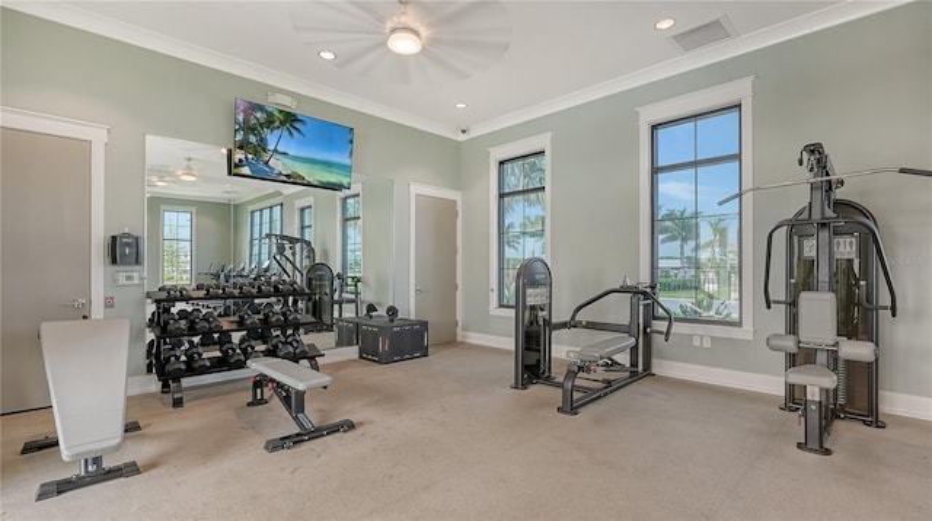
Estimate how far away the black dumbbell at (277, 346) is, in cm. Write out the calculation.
Edges: (265, 349), (293, 349)
Physical size: about 31.9 cm
Size in the image = 293 - 265 = 28 px
Focal length: about 440 px
Distance from the camera = focal length * physical size / size in the image = 440 * 31.9 / 28 = 501.3 cm
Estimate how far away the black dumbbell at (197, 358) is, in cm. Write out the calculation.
Edges: (186, 341), (202, 372)
Physical size: about 36.1 cm
Size in the image = sqrt((202 - 186)^2 + (372 - 341)^2) = 35 px
Distance from the camera = focal length * physical size / size in the image = 440 * 36.1 / 35 = 453.8 cm
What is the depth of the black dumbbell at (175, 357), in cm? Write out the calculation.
Edges: (173, 338), (175, 376)
Physical size: about 38.5 cm
Size in the image = sqrt((175 - 173)^2 + (376 - 338)^2) = 38 px
Distance from the camera = focal length * physical size / size in the image = 440 * 38.5 / 38 = 445.8 cm
